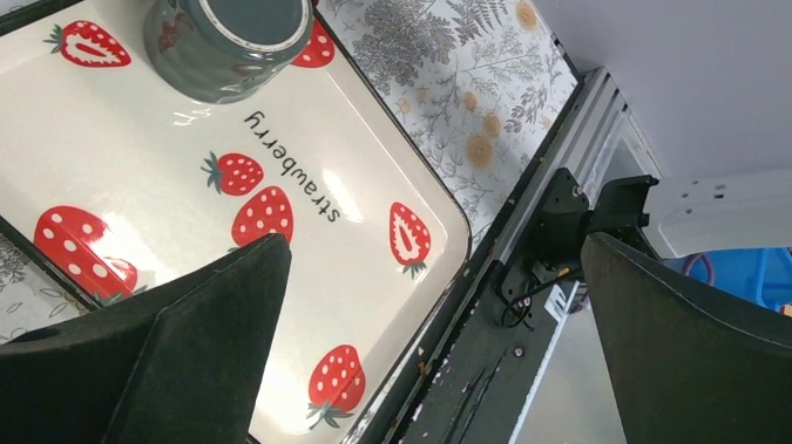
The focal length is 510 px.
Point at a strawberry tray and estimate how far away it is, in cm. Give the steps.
Pixel: (137, 177)
Edge pixels: (19, 11), (417, 334)
Size in pixels = √((417 − 19)² + (334 − 11)²) = 513 px
True size ≈ 36.3 cm
Depth = focal length × true size / size in pixels = 510 × 36.3 / 513 = 36.1 cm
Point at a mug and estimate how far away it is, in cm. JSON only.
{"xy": [227, 27], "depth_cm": 29.6}
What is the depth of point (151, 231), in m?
0.33
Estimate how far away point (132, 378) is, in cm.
7.3
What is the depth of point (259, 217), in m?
0.38
